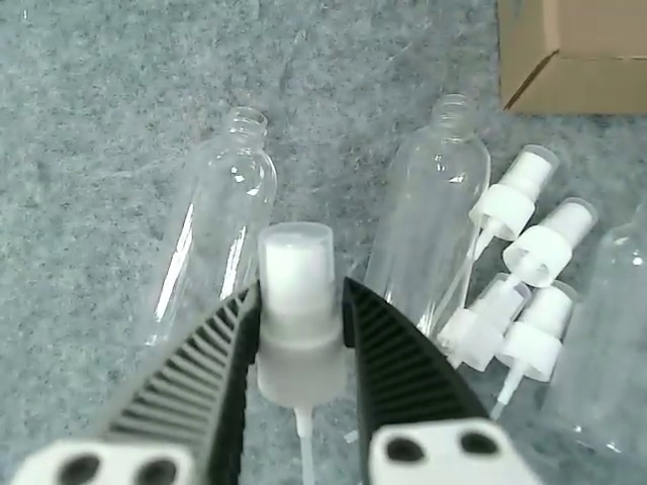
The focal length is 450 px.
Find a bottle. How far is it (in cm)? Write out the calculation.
Position in the image: (419, 270)
Endpoints: (386, 203), (473, 222)
Size in the image = √((473 − 386)² + (222 − 203)²) = 89 px
Actual size ≈ 4.0 cm
Distance from the camera = focal length × actual size / size in the image = 450 × 4.0 / 89 = 20.2 cm
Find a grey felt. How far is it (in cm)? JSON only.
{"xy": [113, 86], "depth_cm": 23.4}
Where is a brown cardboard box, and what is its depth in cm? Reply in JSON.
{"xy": [573, 55], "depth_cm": 17.6}
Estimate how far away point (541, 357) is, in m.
0.194
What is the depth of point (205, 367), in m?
0.097
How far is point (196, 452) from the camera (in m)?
0.076
